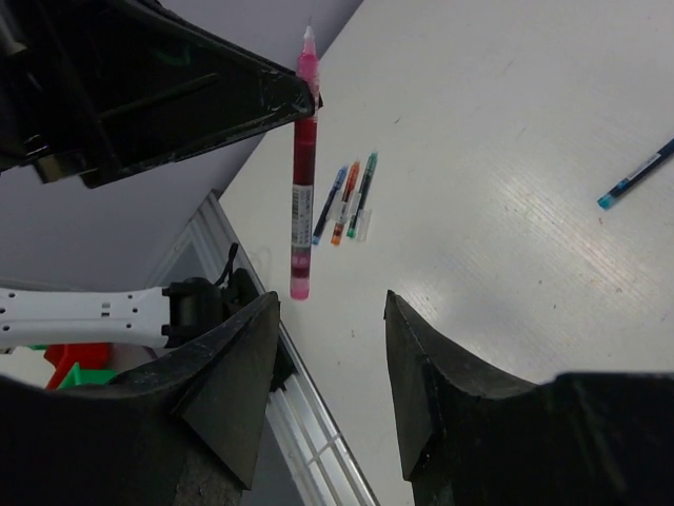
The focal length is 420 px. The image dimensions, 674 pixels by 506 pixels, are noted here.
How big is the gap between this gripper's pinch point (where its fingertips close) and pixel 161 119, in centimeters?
10.0

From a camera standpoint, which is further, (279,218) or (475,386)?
(279,218)

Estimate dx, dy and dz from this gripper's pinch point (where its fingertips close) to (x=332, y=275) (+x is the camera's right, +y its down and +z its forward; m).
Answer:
(-0.012, 0.015, 0.404)

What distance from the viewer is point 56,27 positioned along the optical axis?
0.145 meters

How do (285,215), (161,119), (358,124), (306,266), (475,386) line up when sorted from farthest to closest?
1. (285,215)
2. (358,124)
3. (306,266)
4. (161,119)
5. (475,386)

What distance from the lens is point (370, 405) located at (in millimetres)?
473

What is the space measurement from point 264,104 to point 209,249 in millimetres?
616

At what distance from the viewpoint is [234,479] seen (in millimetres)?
93

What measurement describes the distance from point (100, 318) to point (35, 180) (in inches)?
12.13

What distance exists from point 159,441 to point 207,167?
2.413 feet

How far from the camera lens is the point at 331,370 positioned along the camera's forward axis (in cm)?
51.9

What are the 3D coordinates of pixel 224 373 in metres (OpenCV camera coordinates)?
(-0.025, 0.026, 0.086)

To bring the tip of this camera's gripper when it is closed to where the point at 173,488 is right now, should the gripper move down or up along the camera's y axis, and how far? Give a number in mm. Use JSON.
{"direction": "down", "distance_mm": 20}

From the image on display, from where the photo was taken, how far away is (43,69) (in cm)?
14.8

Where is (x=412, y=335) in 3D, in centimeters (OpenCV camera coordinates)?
(1.7, 2.1, 10.3)

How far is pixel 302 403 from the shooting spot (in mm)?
531

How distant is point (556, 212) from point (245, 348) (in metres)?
0.378

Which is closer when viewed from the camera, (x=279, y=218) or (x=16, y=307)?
(x=16, y=307)

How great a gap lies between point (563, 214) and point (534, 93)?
0.463 ft

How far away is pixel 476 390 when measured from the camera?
67 mm

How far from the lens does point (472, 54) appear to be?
497mm

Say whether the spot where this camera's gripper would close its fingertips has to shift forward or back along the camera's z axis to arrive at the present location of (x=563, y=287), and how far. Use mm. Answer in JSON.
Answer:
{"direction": "forward", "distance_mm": 229}

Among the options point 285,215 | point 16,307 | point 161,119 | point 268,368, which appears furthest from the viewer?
point 285,215

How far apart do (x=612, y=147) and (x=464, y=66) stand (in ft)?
0.663

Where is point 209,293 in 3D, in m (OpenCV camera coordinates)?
(-0.171, 0.054, 0.519)

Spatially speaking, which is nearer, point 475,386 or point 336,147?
point 475,386

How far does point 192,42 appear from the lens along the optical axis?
153 mm
